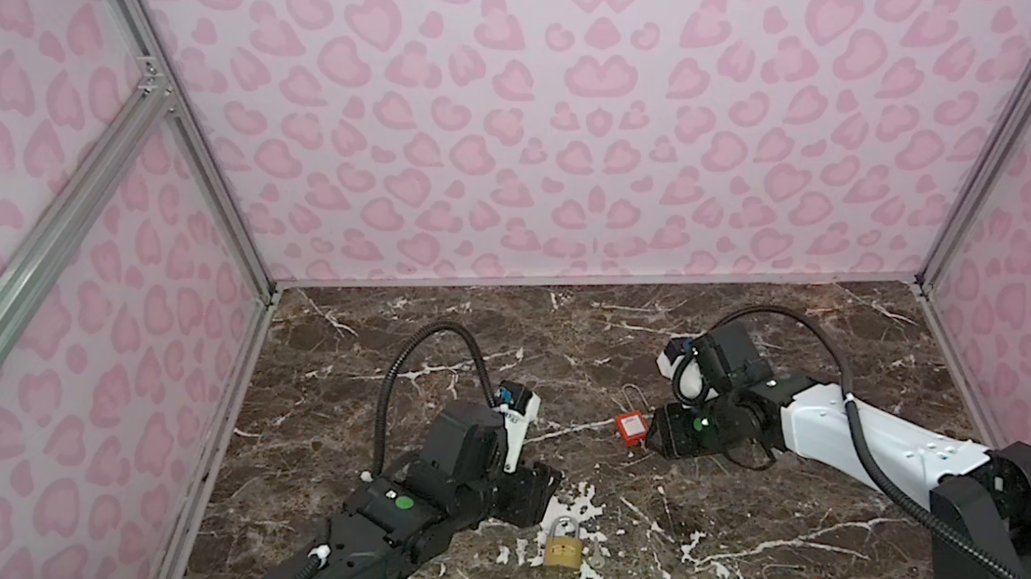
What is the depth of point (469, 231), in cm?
118.5
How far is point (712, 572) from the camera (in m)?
0.90
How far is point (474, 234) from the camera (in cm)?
119.1
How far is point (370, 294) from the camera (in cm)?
122.4
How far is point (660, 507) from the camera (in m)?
0.96
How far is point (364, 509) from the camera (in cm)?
58.5
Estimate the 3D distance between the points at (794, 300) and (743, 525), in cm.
44.3
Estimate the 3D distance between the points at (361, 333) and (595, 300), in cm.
40.0
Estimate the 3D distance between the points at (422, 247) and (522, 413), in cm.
55.3
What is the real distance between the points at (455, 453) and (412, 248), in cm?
66.1
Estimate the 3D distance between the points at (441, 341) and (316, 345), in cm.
20.4
